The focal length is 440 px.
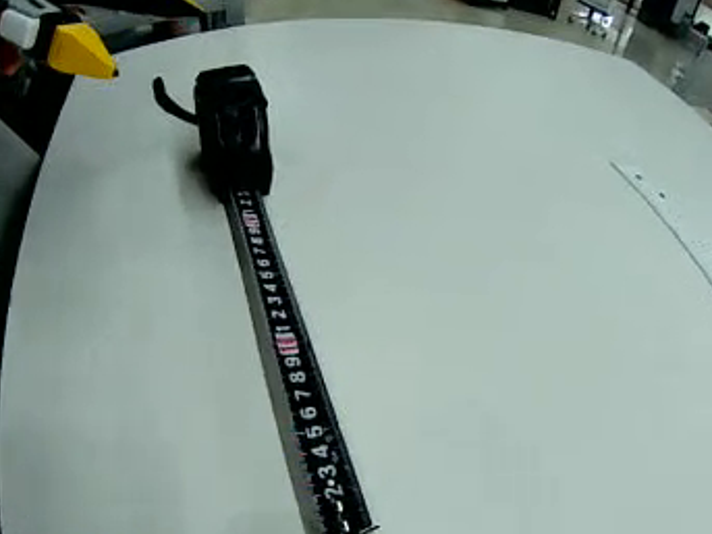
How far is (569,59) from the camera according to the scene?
2.320ft

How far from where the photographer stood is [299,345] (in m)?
0.228

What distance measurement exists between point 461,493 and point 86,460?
0.195m

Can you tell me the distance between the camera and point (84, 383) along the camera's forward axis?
0.207 m

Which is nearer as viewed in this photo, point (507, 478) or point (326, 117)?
point (507, 478)

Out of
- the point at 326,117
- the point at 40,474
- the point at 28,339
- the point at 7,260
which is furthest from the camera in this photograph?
the point at 326,117

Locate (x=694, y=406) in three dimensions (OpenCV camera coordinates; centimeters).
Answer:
(25.2, 8.5, 24.1)

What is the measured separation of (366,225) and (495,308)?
0.342 feet

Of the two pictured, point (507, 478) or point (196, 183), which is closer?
point (507, 478)

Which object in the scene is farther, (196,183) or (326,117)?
(326,117)

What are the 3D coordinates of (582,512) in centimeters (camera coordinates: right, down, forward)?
(12.7, 12.5, 18.8)

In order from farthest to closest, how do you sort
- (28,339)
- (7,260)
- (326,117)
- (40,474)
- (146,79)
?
(146,79), (326,117), (7,260), (28,339), (40,474)

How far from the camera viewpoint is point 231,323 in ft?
0.800

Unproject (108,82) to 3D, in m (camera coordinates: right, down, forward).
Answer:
(-0.303, -0.254, 0.466)

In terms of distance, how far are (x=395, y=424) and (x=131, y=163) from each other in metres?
0.307

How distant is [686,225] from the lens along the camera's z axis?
392mm

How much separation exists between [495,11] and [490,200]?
14.652 feet

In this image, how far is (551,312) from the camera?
27.7 cm

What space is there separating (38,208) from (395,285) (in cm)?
30.0

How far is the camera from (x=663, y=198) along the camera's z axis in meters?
0.418

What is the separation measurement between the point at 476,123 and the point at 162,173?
0.308 metres

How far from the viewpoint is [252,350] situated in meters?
0.233

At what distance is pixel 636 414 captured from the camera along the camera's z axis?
0.760 feet
